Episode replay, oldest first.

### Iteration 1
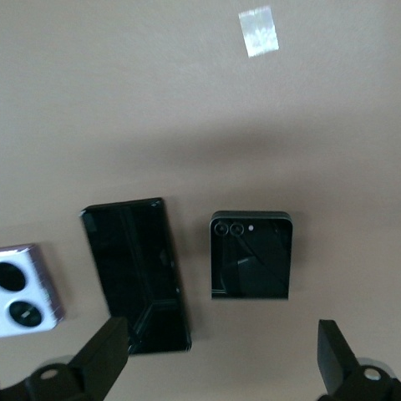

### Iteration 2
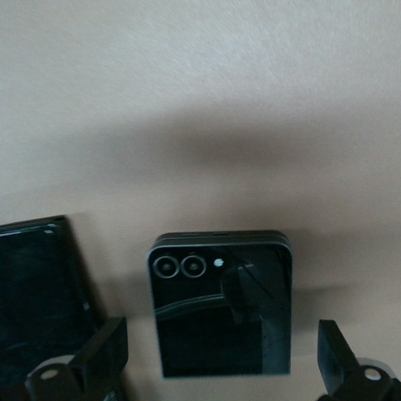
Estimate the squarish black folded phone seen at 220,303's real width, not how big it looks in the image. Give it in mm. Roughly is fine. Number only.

70

